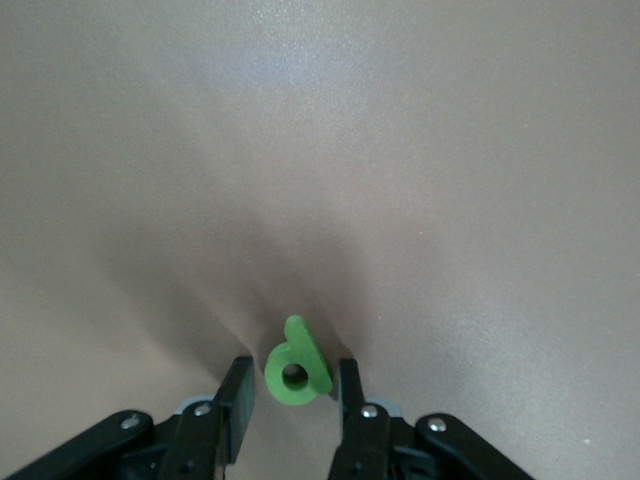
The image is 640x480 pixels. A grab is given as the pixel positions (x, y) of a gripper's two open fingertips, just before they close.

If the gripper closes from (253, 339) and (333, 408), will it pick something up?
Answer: Yes

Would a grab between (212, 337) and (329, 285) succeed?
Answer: No

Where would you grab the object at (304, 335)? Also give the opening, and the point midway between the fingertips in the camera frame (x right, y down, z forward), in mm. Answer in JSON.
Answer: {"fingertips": [[249, 390], [345, 339]], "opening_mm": 44, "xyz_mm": [-10, 50, 154]}

